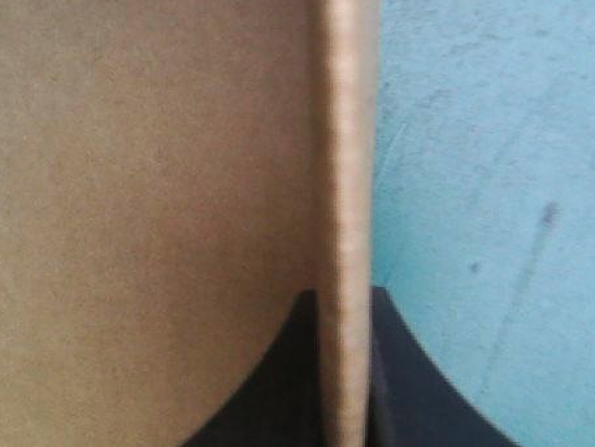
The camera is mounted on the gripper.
Prompt: Checking: how far is the spot at (426, 215) from my camera right now?
Response: 26.9 centimetres.

Prompt: Which is further off, the spot at (474, 20) or the spot at (441, 430)?
Response: The spot at (474, 20).

Prompt: Is the gap between the camera and the spot at (503, 256) smaller than 19 centimetres? Write 1 for yes and 0 for no.
Response: 0

Prompt: At what distance from the camera does the spot at (550, 86) appear?
Response: 26.1 centimetres.

Prompt: Are the camera and the spot at (391, 135) less than 10 centimetres apart? Write 1 for yes and 0 for no.
Response: 0

Prompt: Compute the norm of the vector from the spot at (503, 256) to the spot at (441, 430).
Response: 20.5 centimetres.

